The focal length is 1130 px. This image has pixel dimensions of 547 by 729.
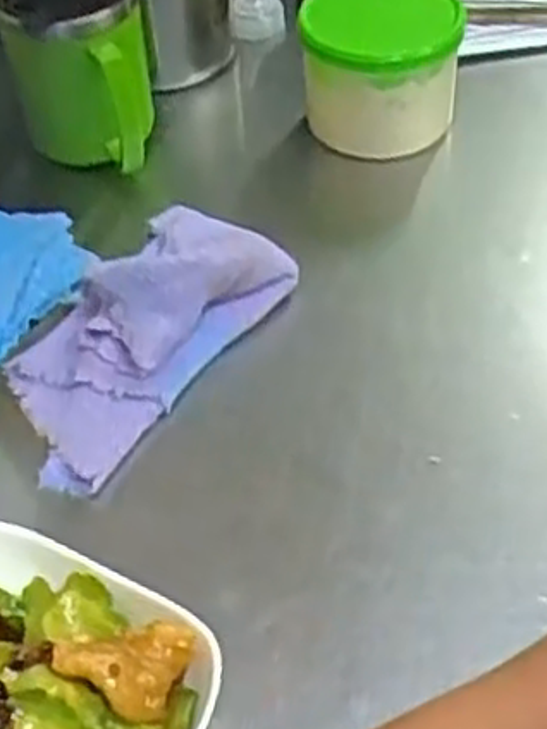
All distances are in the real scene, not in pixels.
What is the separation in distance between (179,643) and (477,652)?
0.14 m

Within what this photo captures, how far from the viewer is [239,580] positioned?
512mm

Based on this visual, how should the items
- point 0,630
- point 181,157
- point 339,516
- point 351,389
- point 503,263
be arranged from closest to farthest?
point 0,630
point 339,516
point 351,389
point 503,263
point 181,157

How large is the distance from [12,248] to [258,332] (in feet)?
0.51

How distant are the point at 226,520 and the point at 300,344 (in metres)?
0.13

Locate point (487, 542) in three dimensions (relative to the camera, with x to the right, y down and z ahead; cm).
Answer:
(10.0, 8.3, 52.1)

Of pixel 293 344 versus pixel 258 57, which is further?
pixel 258 57

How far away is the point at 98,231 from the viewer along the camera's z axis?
708 mm

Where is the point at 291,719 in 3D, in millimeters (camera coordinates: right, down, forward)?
(8, 150, 467)

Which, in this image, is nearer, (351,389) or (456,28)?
(351,389)

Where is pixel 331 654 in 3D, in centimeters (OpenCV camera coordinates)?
(2.5, 12.7, 48.6)

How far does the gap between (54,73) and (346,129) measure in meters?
0.18

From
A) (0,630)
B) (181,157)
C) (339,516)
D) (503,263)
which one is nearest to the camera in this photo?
(0,630)

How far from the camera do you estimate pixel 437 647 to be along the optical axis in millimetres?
485

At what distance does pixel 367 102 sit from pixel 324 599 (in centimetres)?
32.5

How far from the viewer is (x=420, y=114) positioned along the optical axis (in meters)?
0.72

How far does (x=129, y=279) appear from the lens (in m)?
0.60

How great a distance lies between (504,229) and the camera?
0.68 m

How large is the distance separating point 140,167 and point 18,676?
38.0cm

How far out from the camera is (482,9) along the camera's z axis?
79.9 cm

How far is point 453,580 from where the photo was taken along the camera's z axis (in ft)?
1.67

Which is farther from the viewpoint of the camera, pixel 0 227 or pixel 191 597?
pixel 0 227

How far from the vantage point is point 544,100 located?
77.0cm
